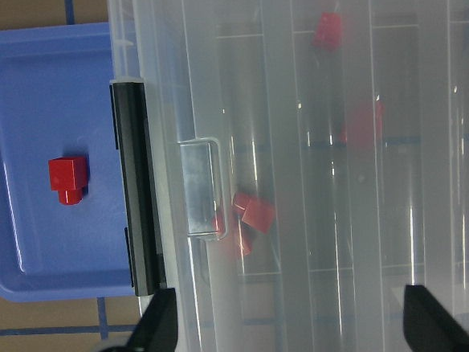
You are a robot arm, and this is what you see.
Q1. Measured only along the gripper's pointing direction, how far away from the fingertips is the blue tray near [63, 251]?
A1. 31 cm

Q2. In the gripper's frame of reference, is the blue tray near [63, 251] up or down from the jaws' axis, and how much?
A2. 10 cm down

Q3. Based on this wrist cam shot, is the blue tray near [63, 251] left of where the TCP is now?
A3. yes

